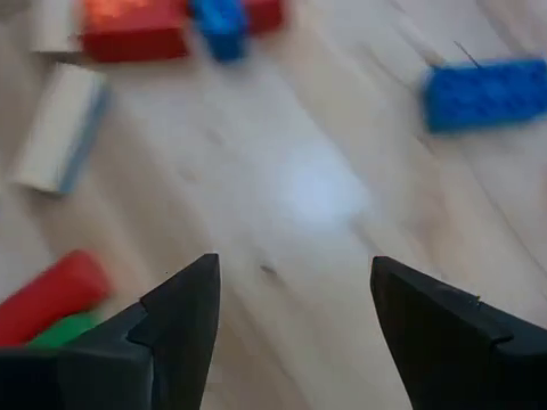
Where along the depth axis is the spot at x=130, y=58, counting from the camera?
Roughly 0.229 m from the viewpoint.
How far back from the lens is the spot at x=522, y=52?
0.226 m from the camera.
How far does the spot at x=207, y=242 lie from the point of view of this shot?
Around 0.214 m.
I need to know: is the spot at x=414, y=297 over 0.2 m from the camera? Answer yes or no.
No
